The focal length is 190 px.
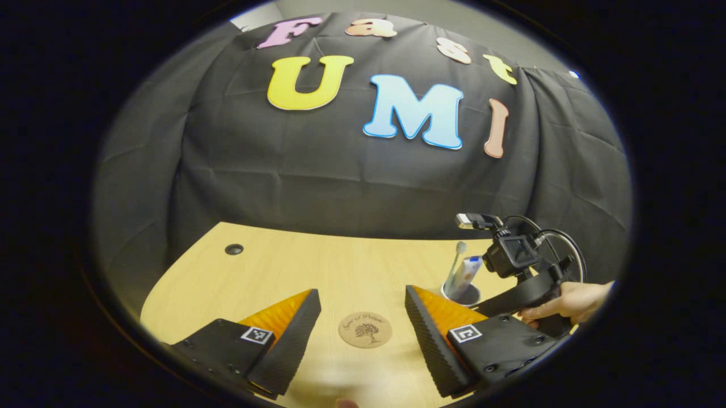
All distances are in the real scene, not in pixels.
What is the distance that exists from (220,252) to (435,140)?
36.03 inches

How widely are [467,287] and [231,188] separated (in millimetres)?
946

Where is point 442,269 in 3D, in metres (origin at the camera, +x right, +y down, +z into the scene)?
(0.243, 0.215, 0.492)

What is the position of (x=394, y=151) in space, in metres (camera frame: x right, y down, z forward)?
(0.126, -0.257, 0.686)

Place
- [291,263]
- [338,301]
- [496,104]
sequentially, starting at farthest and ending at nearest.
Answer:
[496,104]
[291,263]
[338,301]

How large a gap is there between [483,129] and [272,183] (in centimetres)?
99.0

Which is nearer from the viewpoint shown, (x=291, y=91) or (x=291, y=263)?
(x=291, y=263)

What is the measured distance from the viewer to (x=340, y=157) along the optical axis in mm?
686

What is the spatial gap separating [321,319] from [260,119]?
827mm

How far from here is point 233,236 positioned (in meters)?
0.507

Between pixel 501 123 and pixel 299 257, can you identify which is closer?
pixel 299 257

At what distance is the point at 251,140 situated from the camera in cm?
61.9

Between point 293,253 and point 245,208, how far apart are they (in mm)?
421

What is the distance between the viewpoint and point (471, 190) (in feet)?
2.407

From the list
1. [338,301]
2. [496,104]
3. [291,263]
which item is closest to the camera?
[338,301]

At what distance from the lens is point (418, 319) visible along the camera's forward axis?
0.310 feet

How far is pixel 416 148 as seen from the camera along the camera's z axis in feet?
2.237

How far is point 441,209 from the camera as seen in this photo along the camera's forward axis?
0.761 metres

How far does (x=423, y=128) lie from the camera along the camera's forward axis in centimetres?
66.8

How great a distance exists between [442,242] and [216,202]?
1.063m

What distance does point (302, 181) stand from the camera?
699 mm

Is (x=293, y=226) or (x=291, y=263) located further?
(x=293, y=226)

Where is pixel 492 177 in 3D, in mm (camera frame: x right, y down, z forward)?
(629, -169, 712)
